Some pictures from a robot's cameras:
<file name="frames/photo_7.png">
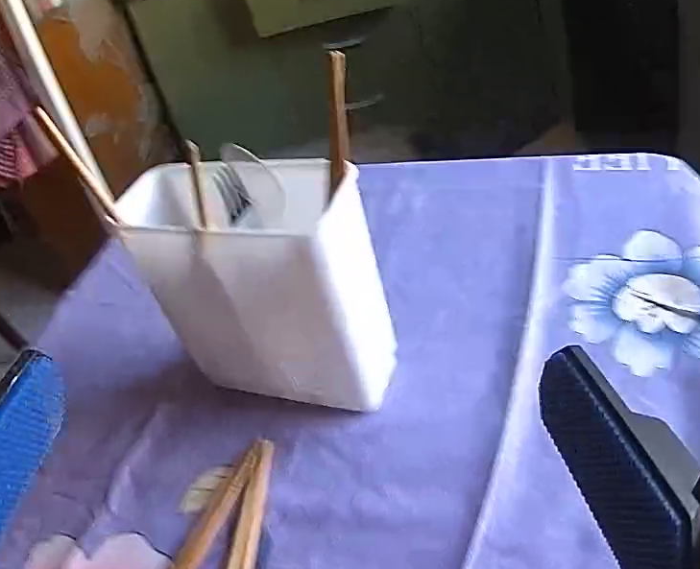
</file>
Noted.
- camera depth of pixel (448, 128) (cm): 196.4
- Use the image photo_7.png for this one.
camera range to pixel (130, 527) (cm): 34.5
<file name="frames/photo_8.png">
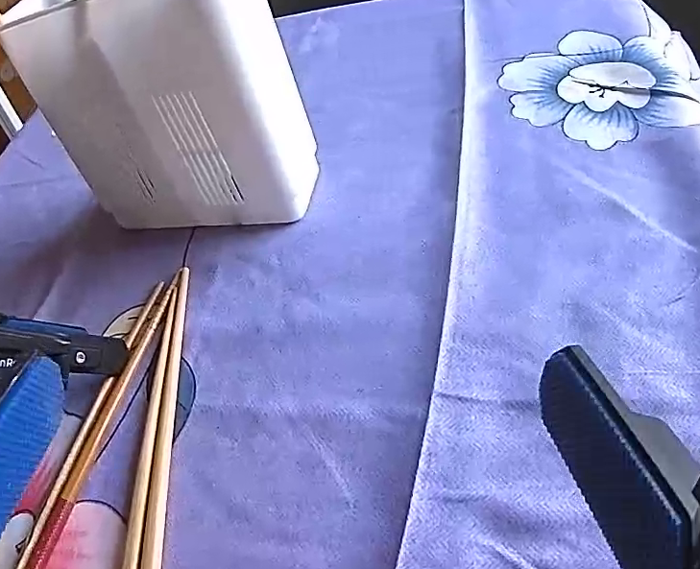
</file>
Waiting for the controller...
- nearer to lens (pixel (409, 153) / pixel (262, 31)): pixel (262, 31)
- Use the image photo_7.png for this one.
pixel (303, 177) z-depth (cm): 32.2
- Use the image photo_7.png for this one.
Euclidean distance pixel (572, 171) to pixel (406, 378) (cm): 26.3
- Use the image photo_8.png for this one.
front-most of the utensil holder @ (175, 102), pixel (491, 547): pixel (491, 547)
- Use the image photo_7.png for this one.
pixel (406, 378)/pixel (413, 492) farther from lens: pixel (406, 378)
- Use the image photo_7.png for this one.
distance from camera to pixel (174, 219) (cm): 36.8
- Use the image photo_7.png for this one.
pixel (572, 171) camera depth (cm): 51.3
